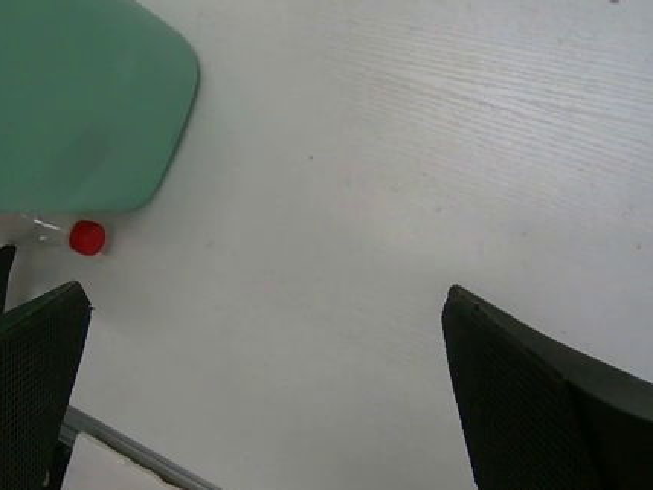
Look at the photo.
**Question:** What's the distance to the surface at (287,45) from the camera position? No need to be exact.
**Answer:** 51 cm

**Question:** What's the length of the vector from the red cap located at (86,237) to the bin located at (29,113)? No need to be exact.
**Answer:** 20 cm

**Question:** the camera and the bin located at (29,113) less than 59 cm apart?
**Answer:** Yep

**Question:** Compare the depth of the red cap located at (86,237) and the surface at (644,419); which is closer to the camera?
**Answer:** The surface at (644,419)

**Question:** the depth at the surface at (646,414)? No need to be exact.
**Answer:** 8 cm

**Question:** What's the range from the camera to the surface at (281,483)? No need to be exact.
**Answer:** 52 cm

**Question:** So how far away from us is the surface at (595,159) in this picture? No need to be exact.
**Answer:** 44 cm

**Question:** What's the camera's distance to the surface at (402,269)? No need to be exact.
**Answer:** 48 cm

